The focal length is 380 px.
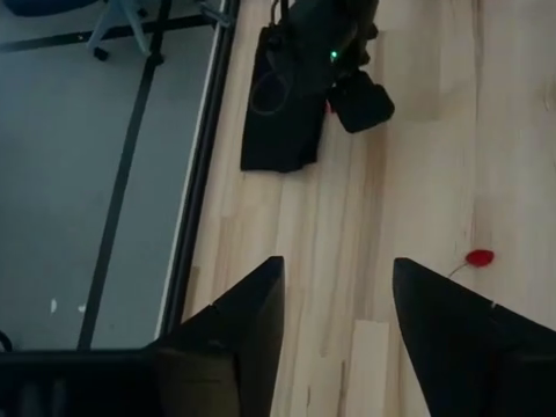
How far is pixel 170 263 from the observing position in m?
0.567

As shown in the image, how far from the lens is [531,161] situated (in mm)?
431

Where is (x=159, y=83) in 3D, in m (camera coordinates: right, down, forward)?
(-0.611, -0.646, 1.992)

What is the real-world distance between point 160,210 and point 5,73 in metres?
1.671

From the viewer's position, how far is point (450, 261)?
43.7 centimetres

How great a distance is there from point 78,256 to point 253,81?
5.407 ft

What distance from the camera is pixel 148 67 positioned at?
205.4cm

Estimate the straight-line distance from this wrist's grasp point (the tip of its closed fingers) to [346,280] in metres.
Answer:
0.384

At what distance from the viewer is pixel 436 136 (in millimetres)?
483

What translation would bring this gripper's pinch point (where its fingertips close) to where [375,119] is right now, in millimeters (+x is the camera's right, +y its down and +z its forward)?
(95, -122, 316)

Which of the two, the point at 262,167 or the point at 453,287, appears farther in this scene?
the point at 262,167

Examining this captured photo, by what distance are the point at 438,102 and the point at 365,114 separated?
144 mm

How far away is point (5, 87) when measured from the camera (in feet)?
8.157

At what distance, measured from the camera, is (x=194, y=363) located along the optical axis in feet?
0.144

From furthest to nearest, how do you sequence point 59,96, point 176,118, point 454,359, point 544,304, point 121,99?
point 59,96, point 121,99, point 176,118, point 544,304, point 454,359

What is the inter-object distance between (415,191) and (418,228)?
49mm

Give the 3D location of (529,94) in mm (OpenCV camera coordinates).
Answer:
(320, -145, 452)

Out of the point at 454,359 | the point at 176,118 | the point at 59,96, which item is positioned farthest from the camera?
the point at 59,96

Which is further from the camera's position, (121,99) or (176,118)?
(121,99)

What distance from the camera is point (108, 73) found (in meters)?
2.161

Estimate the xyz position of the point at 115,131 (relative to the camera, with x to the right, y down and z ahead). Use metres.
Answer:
(-0.844, -0.402, 2.019)

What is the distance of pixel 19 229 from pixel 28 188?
0.235 m

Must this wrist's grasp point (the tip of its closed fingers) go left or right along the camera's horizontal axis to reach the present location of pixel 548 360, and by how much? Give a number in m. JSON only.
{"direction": "right", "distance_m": 0.017}

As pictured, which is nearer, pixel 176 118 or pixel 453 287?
pixel 453 287

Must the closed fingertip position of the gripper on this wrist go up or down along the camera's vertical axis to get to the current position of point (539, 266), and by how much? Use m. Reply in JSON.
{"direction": "down", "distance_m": 0.046}

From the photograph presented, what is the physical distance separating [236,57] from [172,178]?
1235 mm

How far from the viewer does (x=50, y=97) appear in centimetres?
229.6
